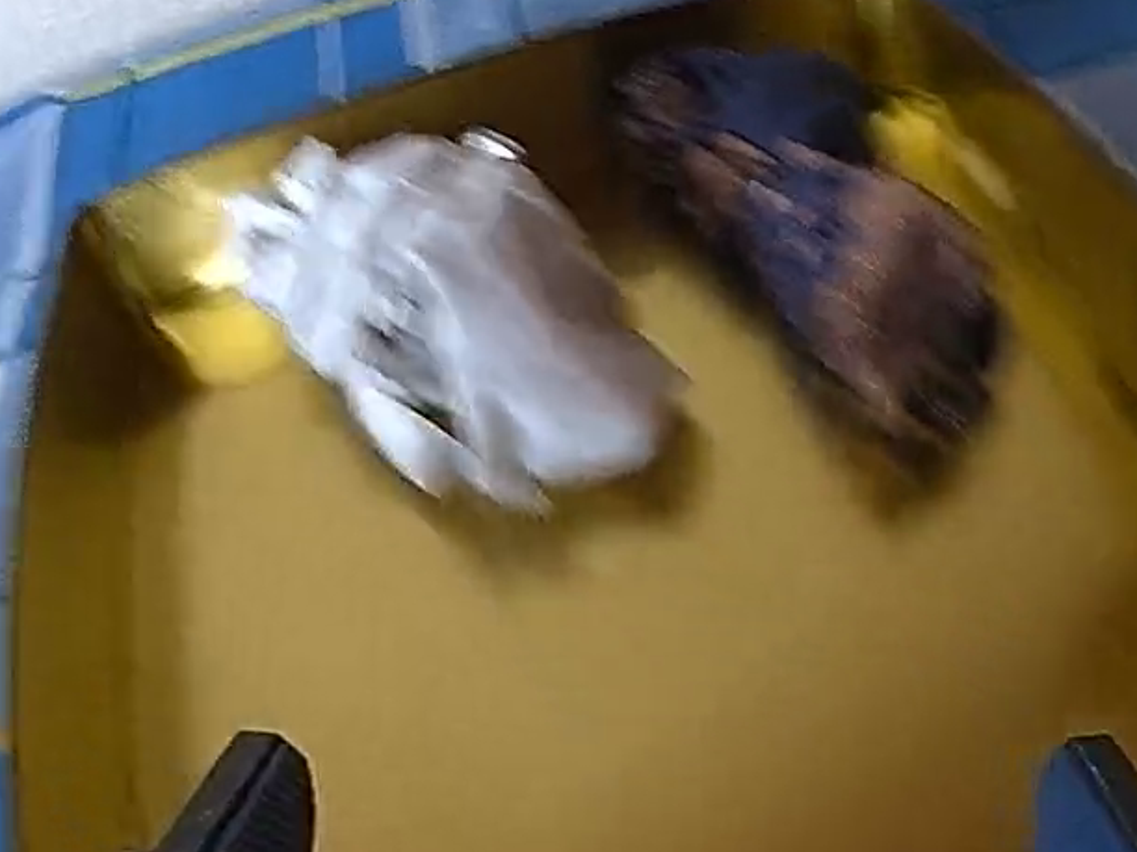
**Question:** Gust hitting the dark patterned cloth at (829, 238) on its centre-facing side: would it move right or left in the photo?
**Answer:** right

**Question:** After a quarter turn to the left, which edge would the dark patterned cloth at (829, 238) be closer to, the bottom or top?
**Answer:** top

